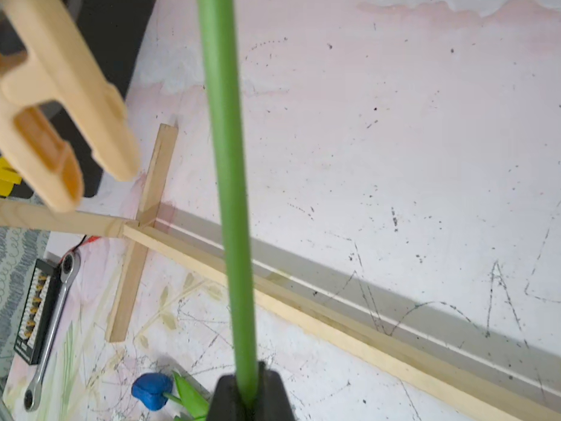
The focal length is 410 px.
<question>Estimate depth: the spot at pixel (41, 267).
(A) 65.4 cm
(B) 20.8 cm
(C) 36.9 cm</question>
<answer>A</answer>
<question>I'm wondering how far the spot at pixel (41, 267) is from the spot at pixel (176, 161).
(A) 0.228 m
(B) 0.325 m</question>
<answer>B</answer>
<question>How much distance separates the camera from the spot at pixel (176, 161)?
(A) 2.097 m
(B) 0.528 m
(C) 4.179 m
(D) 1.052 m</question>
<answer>B</answer>
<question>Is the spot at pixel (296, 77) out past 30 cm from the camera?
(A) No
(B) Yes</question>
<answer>B</answer>
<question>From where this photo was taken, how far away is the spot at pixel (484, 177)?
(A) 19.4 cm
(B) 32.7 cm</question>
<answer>B</answer>
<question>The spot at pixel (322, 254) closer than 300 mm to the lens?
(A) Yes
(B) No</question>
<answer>B</answer>
